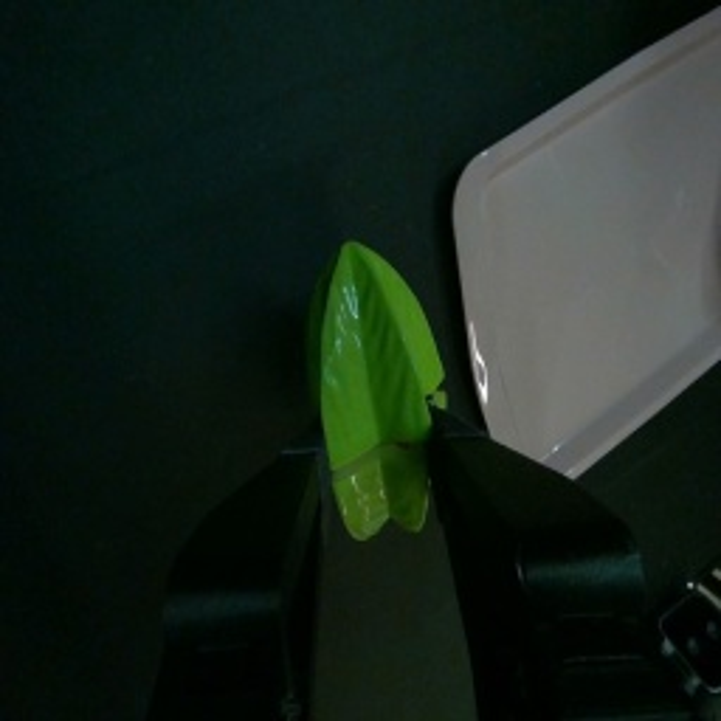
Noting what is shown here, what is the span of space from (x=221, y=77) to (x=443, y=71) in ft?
0.282

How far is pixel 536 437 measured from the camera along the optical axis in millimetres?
235

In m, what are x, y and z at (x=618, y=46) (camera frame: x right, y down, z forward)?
(0.117, -0.109, 0.199)

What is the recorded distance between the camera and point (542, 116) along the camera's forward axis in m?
0.195

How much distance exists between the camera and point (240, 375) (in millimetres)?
171

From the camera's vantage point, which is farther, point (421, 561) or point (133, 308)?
point (421, 561)

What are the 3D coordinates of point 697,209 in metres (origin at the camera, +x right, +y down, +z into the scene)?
(0.187, -0.065, 0.244)

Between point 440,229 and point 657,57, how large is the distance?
129mm

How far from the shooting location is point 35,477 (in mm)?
154

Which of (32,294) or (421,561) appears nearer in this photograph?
(32,294)

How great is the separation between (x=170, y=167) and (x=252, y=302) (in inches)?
1.73

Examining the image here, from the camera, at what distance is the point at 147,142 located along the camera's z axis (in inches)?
5.70

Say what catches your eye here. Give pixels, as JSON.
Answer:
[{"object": "starfruit", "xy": [370, 384]}]

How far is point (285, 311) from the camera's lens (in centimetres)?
17.2

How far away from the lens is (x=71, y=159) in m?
0.139

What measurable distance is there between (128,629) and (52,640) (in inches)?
1.03

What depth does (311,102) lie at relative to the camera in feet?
0.523
